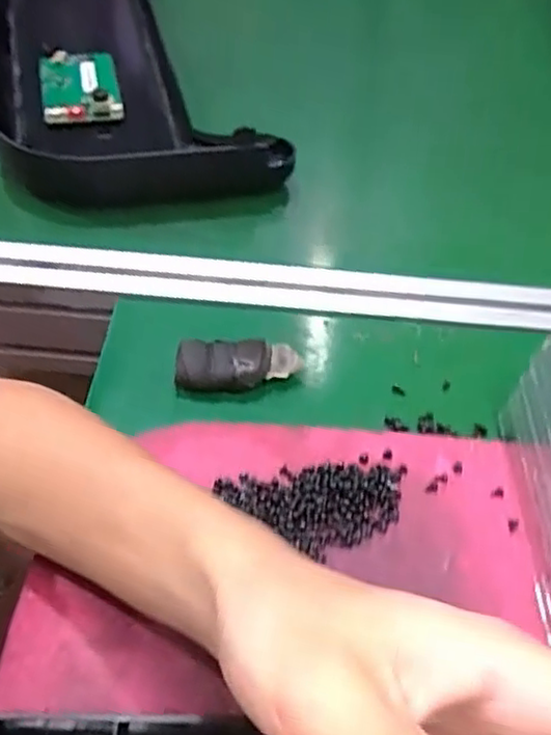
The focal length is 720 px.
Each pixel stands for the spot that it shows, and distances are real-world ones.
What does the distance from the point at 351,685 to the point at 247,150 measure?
43.5 centimetres

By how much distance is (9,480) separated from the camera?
0.973ft

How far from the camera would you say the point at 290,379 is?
1.390 feet

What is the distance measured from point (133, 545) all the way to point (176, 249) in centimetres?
30.6

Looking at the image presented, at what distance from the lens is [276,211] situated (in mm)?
545

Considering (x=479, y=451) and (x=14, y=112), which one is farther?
(x=14, y=112)

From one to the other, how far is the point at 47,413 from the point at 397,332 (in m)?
0.228

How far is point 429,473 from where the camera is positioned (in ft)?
1.220

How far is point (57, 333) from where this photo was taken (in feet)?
1.675

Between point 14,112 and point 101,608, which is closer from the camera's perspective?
point 101,608

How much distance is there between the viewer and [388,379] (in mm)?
429

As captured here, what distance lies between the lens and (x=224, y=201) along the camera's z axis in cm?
54.9

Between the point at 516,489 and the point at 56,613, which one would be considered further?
the point at 516,489

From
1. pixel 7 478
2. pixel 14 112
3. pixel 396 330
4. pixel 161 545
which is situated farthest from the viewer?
pixel 14 112

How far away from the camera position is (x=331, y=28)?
1.105m

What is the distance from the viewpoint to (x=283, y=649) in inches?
6.52

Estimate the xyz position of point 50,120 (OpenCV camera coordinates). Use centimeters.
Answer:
(-17.9, -19.3, 59.9)

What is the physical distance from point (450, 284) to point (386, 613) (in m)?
0.356

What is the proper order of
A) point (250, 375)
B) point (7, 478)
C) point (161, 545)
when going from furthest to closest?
1. point (250, 375)
2. point (7, 478)
3. point (161, 545)

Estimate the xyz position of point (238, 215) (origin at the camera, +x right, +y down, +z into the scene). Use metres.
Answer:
(-0.027, -0.108, 0.542)

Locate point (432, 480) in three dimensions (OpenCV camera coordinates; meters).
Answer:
(0.081, 0.058, 0.370)

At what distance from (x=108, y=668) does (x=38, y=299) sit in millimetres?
268

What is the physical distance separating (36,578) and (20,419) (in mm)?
73
